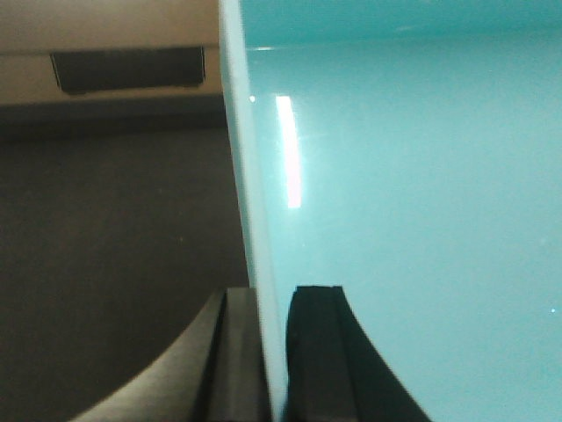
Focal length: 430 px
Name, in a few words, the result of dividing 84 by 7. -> It is twelve
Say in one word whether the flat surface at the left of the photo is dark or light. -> Dark
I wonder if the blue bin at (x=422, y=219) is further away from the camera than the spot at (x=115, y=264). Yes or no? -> No.
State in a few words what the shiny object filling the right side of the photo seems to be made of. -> Smooth, glossy plastic
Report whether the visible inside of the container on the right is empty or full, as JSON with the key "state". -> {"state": "empty"}
